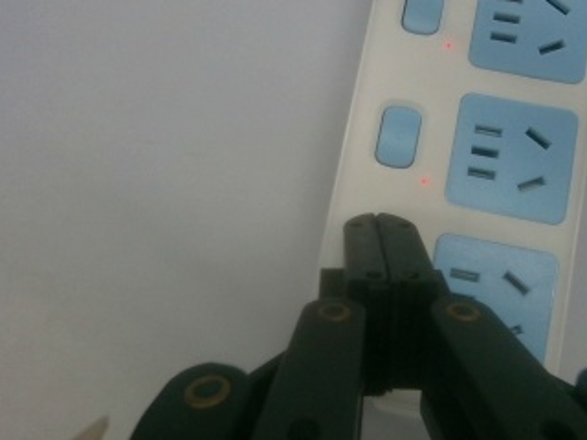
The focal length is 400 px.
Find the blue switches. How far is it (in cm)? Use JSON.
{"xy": [398, 136], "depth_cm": 11.9}
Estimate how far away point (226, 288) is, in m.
0.143
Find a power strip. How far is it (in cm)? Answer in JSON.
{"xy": [503, 156], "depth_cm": 11.6}
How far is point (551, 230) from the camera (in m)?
0.113
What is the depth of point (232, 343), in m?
0.140
